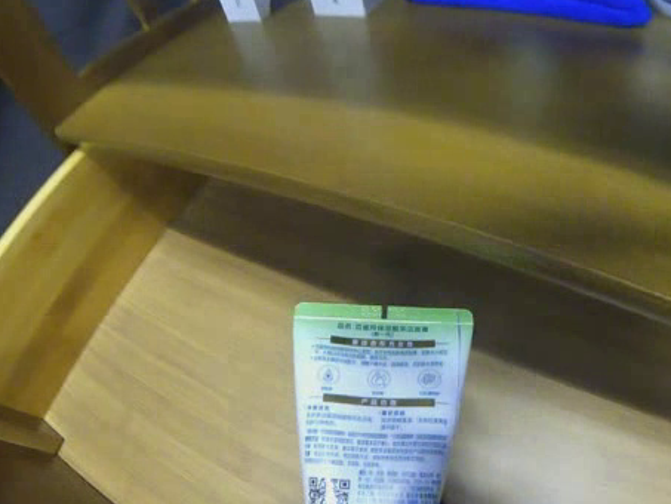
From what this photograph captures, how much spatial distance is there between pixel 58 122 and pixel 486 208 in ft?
0.78

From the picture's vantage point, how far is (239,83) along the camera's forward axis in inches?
8.06

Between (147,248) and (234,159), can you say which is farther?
(147,248)

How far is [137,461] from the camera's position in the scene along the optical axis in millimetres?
223

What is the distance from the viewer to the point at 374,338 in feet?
0.34

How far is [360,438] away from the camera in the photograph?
0.332 ft

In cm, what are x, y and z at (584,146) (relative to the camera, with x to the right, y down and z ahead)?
(8.0, -4.3, 14.3)

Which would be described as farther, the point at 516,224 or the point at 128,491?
the point at 128,491

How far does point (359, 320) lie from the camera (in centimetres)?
10.3

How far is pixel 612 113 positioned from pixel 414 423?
0.468 feet

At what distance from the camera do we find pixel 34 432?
226mm

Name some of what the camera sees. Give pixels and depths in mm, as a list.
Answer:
- tube [378,467]: 100 mm
- countertop [608,171]: 135 mm

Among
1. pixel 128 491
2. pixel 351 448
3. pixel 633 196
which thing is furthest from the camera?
pixel 128 491

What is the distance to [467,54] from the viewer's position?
0.19 metres

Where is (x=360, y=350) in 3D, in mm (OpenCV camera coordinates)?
(5, 24, 103)

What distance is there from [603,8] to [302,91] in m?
0.15

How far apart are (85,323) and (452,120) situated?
9.65 inches

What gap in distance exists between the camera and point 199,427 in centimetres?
22.8
